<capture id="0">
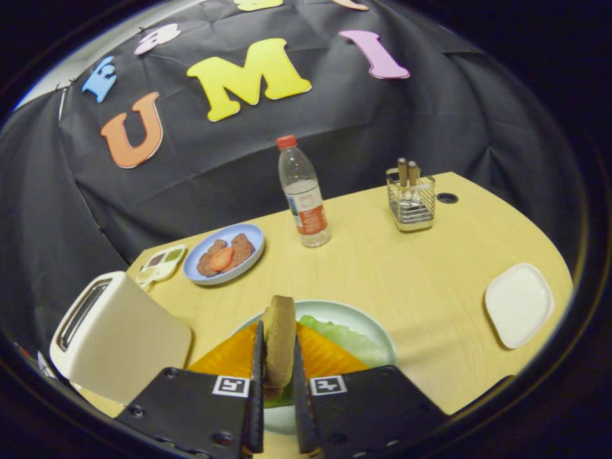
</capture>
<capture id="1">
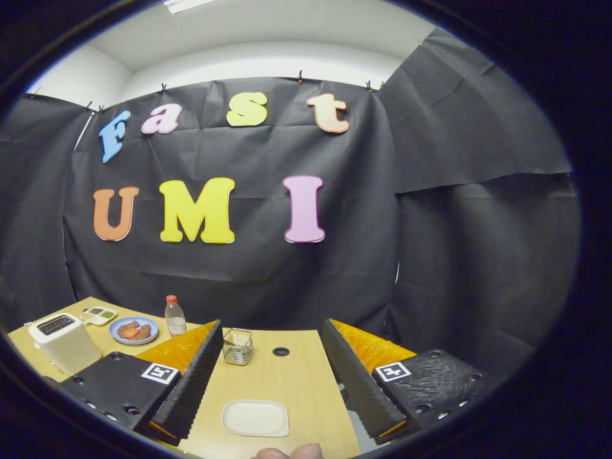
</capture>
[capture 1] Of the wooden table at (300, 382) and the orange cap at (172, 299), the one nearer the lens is the wooden table.
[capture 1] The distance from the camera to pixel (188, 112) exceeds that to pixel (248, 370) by 31.8 cm.
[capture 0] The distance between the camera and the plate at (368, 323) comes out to 21.0 cm.
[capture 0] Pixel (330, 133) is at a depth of 60.6 cm.
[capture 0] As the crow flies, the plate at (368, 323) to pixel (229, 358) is 17.8 cm.
